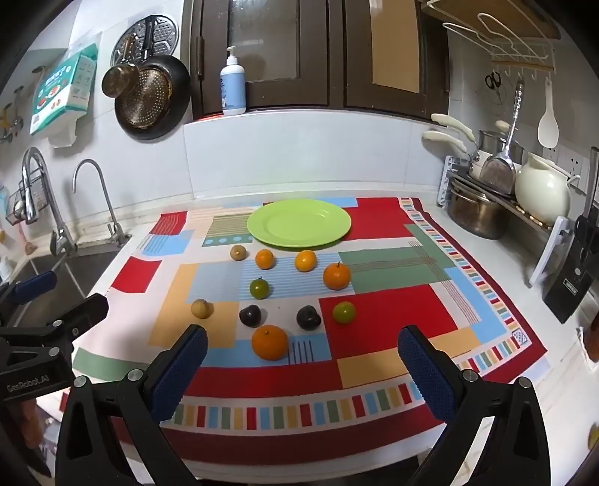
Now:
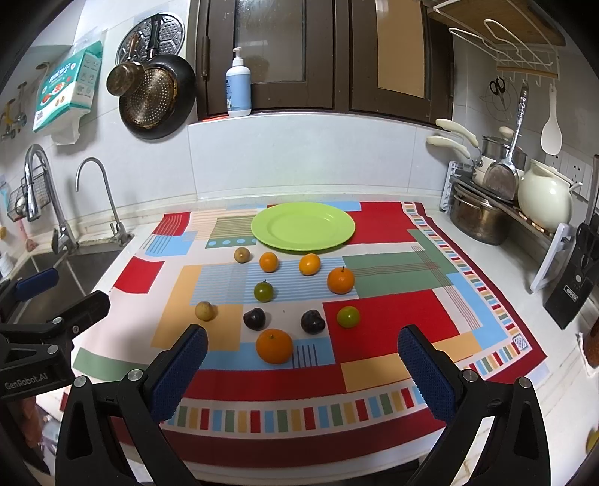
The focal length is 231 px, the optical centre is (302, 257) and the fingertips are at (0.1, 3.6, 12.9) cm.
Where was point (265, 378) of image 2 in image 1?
[261, 374]
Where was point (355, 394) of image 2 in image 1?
[352, 390]
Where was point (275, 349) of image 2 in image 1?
[270, 345]
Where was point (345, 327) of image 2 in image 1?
[341, 323]
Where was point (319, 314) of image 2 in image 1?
[314, 310]
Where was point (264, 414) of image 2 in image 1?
[260, 411]
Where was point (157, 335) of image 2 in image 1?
[154, 333]
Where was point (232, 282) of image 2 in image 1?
[228, 280]
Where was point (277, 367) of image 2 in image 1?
[273, 364]
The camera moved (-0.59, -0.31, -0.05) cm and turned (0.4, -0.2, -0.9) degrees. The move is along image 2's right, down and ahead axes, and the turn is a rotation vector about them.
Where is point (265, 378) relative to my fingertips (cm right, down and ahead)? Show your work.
In image 1: (261, 374)
Lens distortion: too large to triangulate
Depth by eye ≈ 22.6 cm
Right of the camera ≈ -4.1 cm
Down from the camera ≈ 13.2 cm
Offset = (right, down, depth) - fingertips = (-4.1, 13.2, 22.6) - (0.1, 3.6, 12.9) = (-4.2, 9.6, 9.7) cm
Would closing now pinch that exact spot? no
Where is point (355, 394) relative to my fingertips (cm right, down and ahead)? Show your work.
In image 1: (352, 390)
Lens distortion: too large to triangulate
Depth by eye ≈ 20.9 cm
Right of the camera ≈ 5.6 cm
Down from the camera ≈ 14.5 cm
Offset = (right, down, depth) - fingertips = (5.6, 14.5, 20.9) - (0.1, 3.6, 12.9) = (5.5, 10.9, 8.0) cm
Would closing now pinch that exact spot? no
